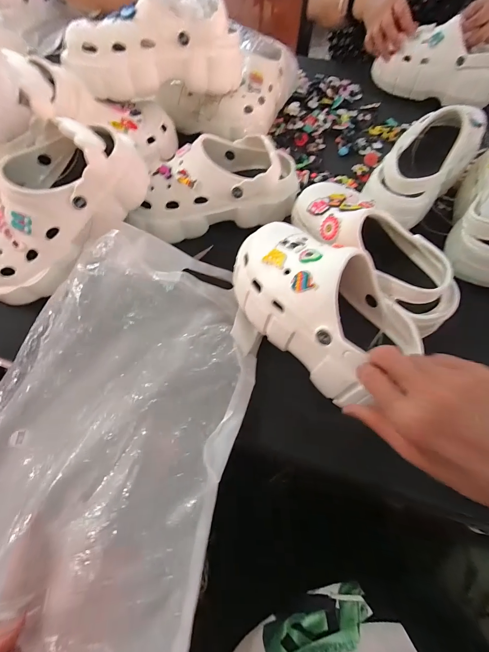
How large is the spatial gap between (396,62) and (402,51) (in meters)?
0.02

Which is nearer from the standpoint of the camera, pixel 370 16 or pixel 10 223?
pixel 10 223

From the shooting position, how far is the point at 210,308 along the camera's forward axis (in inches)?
15.05

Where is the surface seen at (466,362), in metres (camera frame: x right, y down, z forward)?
(0.155, 0.025, 0.204)

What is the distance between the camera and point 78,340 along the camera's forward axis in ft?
1.10

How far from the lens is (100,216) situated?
36.9cm

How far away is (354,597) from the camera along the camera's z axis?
10.99 inches

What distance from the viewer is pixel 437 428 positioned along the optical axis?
0.591 feet

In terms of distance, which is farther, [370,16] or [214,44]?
[370,16]

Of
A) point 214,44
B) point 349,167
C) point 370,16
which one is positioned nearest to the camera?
point 214,44

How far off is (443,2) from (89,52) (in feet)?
3.23

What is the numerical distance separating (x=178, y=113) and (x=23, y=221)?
1.219 feet

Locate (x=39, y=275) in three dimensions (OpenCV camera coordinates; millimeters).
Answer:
(-261, -64, 372)

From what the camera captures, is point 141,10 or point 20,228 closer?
point 20,228

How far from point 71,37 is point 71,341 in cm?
43.3

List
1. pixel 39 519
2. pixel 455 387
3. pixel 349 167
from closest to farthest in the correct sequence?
1. pixel 455 387
2. pixel 39 519
3. pixel 349 167

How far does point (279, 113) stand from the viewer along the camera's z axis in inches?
25.00

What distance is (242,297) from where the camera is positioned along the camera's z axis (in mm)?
353

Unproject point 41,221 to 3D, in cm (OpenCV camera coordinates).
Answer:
(-23.9, -12.4, 34.4)

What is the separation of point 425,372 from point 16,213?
44.1 centimetres

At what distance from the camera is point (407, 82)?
647 millimetres

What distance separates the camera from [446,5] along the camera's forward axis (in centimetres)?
79.6

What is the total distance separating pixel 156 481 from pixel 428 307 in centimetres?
33.0
